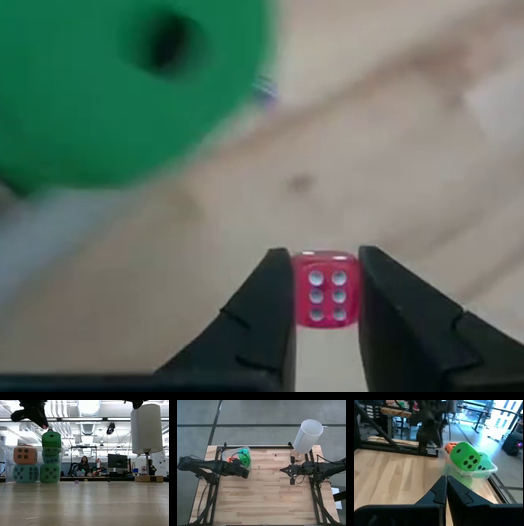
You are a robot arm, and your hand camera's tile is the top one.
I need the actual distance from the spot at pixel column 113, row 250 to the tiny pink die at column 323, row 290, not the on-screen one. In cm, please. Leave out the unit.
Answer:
22
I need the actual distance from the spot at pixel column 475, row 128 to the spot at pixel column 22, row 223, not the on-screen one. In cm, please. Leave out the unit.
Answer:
32
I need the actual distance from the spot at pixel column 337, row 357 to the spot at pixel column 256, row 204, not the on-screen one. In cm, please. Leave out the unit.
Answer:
11
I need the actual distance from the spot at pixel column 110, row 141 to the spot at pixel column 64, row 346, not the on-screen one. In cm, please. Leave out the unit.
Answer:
20
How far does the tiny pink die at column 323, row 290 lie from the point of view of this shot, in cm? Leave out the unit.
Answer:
11
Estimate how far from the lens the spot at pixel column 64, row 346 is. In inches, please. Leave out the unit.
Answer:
11
